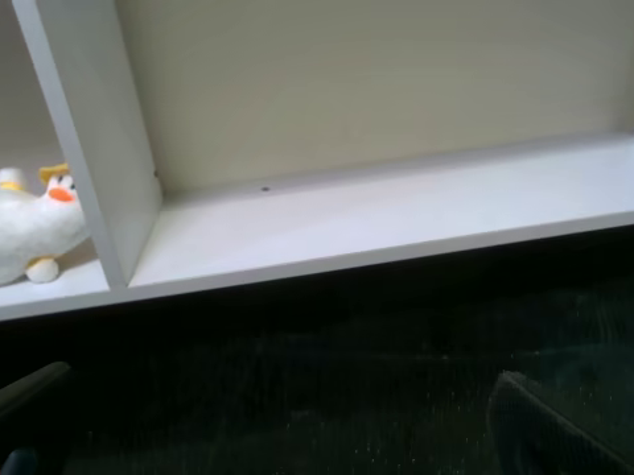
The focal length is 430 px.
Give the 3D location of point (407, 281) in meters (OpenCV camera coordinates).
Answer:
(0.090, 0.045, 0.442)

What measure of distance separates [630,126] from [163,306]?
54.3 centimetres

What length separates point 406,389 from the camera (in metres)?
0.319

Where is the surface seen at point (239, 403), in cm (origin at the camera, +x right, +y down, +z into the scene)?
(-5.8, 12.3, 31.6)

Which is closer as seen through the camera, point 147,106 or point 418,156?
point 147,106

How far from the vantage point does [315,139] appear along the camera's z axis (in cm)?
44.0

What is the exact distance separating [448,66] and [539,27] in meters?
0.094

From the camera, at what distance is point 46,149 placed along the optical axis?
381 mm

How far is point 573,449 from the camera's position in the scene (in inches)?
2.95

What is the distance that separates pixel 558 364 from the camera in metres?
0.332

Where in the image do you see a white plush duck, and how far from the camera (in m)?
(3, 238), 0.282 m

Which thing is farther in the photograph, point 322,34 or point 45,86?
point 322,34

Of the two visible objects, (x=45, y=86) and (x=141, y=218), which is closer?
(x=45, y=86)

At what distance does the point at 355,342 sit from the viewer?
0.368m

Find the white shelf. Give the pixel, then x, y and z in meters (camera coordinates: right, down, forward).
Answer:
(392, 213), at (0.063, -0.020, 0.368)

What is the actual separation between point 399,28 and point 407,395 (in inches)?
12.66

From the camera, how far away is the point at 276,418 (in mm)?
302

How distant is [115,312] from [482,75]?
0.440 m

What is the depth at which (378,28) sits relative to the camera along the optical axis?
1.326 ft
